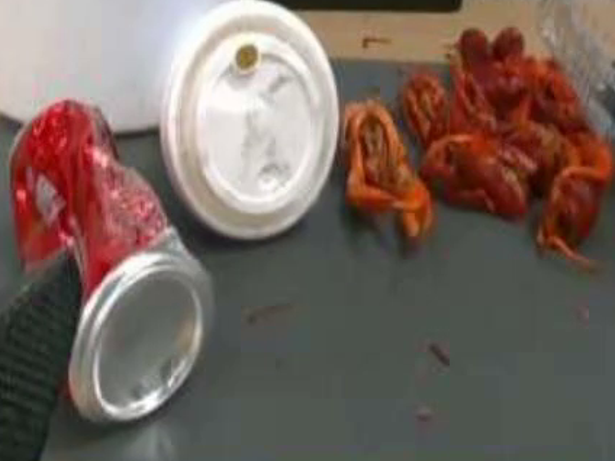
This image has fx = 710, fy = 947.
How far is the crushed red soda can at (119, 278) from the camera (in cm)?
27.8
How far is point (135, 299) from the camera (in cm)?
24.2
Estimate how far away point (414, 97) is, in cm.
48.5
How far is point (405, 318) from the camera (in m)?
0.320
